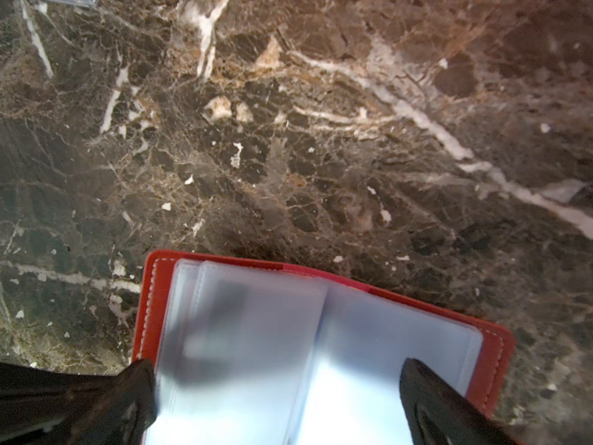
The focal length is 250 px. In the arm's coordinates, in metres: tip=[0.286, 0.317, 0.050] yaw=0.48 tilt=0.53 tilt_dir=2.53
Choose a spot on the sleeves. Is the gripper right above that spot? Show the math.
Sleeves: at (364, 338)
Spot straight below the gripper: (282, 356)
Offset right in the image: about 0.035 m
Offset up in the image: about 0.006 m
Image right, in the arm's axes = (cos(yaw), sin(yaw)) = (cos(0.48), sin(0.48)) = (0.887, 0.462)
Image up, in the arm's axes = (-sin(yaw), cos(yaw)) = (-0.462, 0.887)
Move = offset right * image right + offset up * image up = 0.035 * (0.887, 0.462) + 0.006 * (-0.462, 0.887) = (0.028, 0.021) m
New position = tip + move = (0.286, 0.317) + (0.028, 0.021) = (0.314, 0.338) m
Distance to move = sqrt(0.028^2 + 0.021^2) = 0.035 m
Lined up (within 0.02 m)? 0.035 >= 0.02, so no
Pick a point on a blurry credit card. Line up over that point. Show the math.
Blurry credit card: at (218, 331)
Spot straight below the gripper: (282, 356)
Offset right in the image: about -0.024 m
Offset up in the image: about 0.012 m
Image right, in the arm's axes = (cos(yaw), sin(yaw)) = (cos(0.48), sin(0.48)) = (0.887, 0.462)
Image up, in the arm's axes = (-sin(yaw), cos(yaw)) = (-0.462, 0.887)
Move = offset right * image right + offset up * image up = -0.024 * (0.887, 0.462) + 0.012 * (-0.462, 0.887) = (-0.027, 0.000) m
New position = tip + move = (0.286, 0.317) + (-0.027, 0.000) = (0.259, 0.317) m
Distance to move = sqrt((-0.027)^2 + 0.000^2) = 0.027 m
Lined up already (within 0.02 m)? 0.027 >= 0.02, so no
